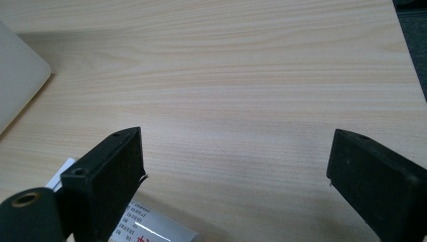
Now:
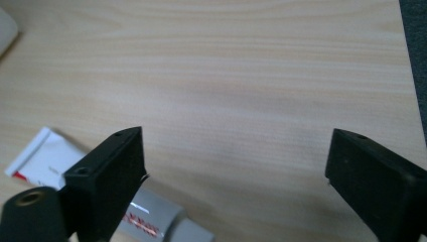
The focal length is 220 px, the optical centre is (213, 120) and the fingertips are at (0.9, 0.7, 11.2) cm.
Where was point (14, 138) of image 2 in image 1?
[42, 169]
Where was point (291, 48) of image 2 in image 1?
[298, 74]
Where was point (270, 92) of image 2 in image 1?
[280, 116]
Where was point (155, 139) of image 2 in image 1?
[170, 166]
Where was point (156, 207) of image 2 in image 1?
[170, 231]
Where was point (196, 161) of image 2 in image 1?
[211, 186]
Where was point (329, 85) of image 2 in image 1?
[338, 106]
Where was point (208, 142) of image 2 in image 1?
[222, 167]
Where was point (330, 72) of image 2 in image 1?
[338, 93]
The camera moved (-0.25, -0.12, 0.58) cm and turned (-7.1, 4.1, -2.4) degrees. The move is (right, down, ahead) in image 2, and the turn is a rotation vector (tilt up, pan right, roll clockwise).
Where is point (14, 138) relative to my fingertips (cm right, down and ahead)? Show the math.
Match in image 1: (42, 169)
Lens distortion: small
With the camera's turn undone = (42, 169) rotated by (7.1, -4.1, 2.4) degrees = (17, 135)
Disparity in x = 17 - 14 = 3 px, too small to triangulate
Estimated depth: about 15.9 cm
Right of the camera = (x - centre x) * depth / focal length = (14 - 213) * 15.9 / 220 = -14.4 cm
Down from the camera = (y - centre y) * depth / focal length = (138 - 120) * 15.9 / 220 = 1.3 cm
From the fingertips = (right, down, depth) - fingertips = (-14.4, 1.3, 15.9) - (0.9, 0.7, 11.2) = (-15.3, 0.6, 4.7) cm
Would the fingertips close on that exact spot? no
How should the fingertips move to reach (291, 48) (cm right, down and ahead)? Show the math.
Match in image 1: (298, 74)
Lens distortion: small
With the camera's turn undone = (298, 74) rotated by (7.1, -4.1, 2.4) degrees = (285, 50)
Disparity in x = 285 - 291 = -6 px, too small to triangulate
Estimated depth: about 15.3 cm
Right of the camera = (x - centre x) * depth / focal length = (291 - 213) * 15.3 / 220 = 5.4 cm
Down from the camera = (y - centre y) * depth / focal length = (48 - 120) * 15.3 / 220 = -5.0 cm
From the fingertips = (right, down, depth) - fingertips = (5.4, -5.0, 15.3) - (0.9, 0.7, 11.2) = (4.5, -5.7, 4.1) cm
Would the fingertips close on that exact spot? no
